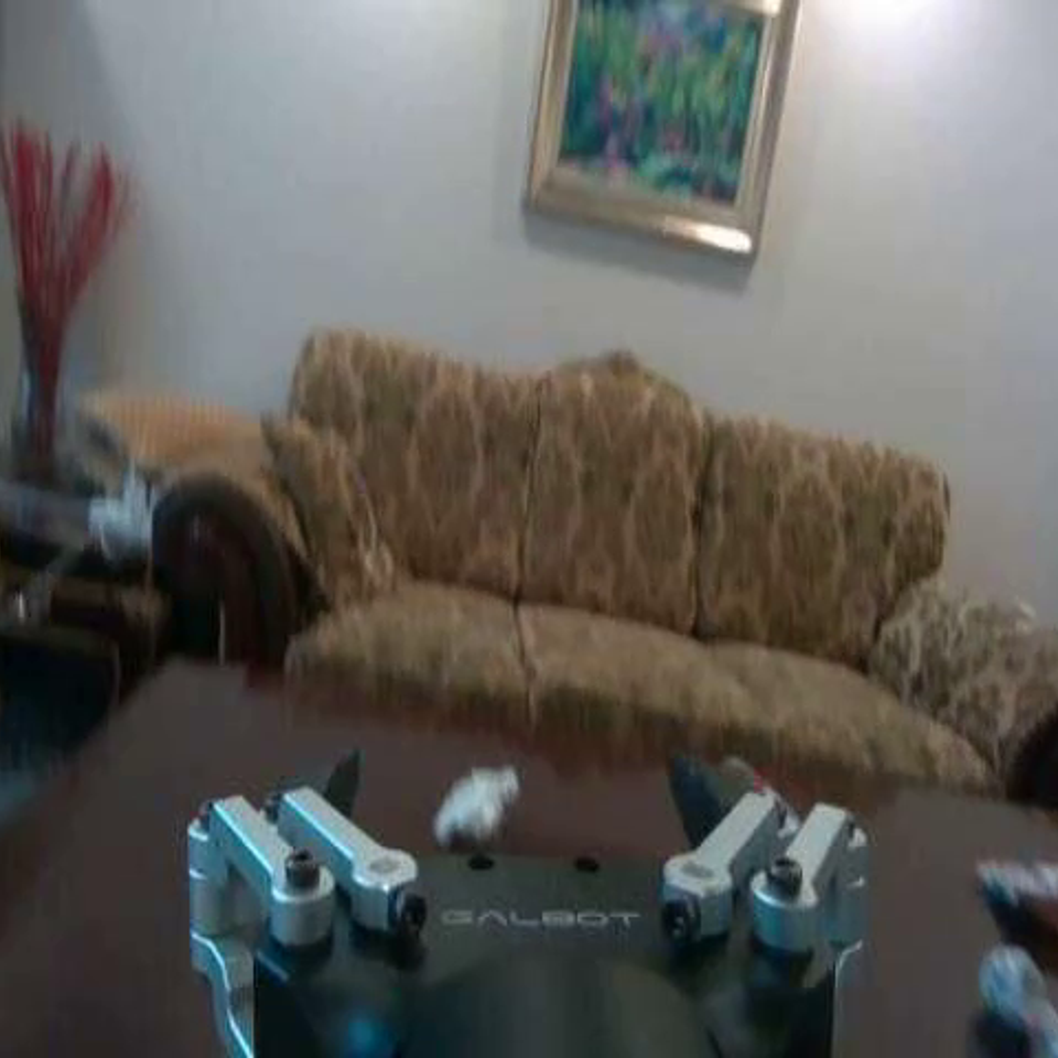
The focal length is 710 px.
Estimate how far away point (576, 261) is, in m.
2.387
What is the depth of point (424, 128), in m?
2.327
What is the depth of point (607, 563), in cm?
211.5
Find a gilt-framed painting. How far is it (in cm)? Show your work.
Pixel: (660, 89)
Edges: (541, 97), (777, 129)
Span in the image = sqrt((777 - 541)^2 + (129 - 97)^2) = 238 px
True span: about 78.1 cm
Depth = focal length * true span / span in the image = 710 * 78.1 / 238 = 233.0 cm
